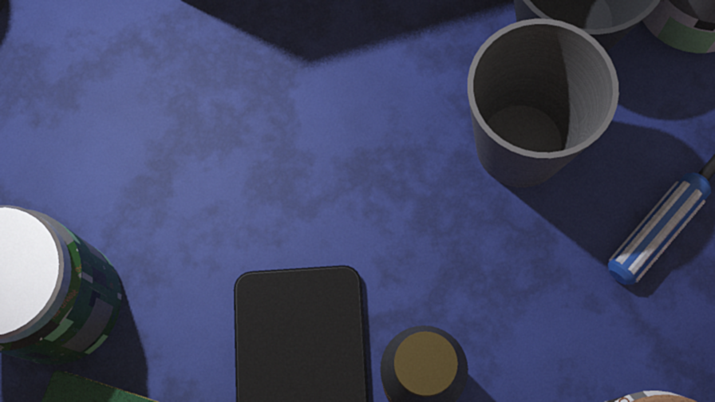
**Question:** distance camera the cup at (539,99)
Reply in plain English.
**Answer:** Around 563 mm.

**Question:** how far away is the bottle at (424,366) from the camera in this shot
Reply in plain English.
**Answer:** Approximately 439 mm.

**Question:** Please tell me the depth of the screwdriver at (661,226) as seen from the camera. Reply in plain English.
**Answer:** 535 mm or so.

